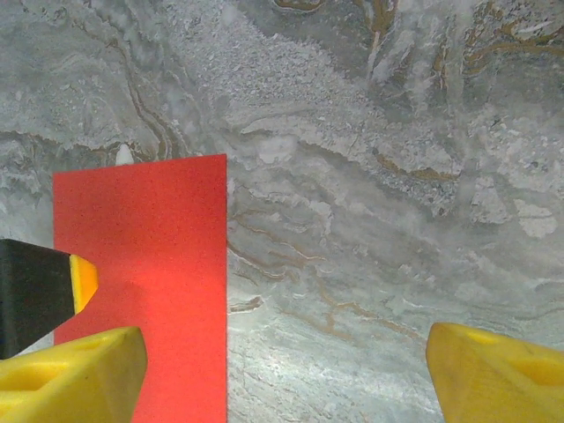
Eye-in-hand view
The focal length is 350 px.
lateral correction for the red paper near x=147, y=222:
left
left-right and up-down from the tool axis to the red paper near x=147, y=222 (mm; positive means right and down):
[-98, 40]
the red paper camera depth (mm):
246
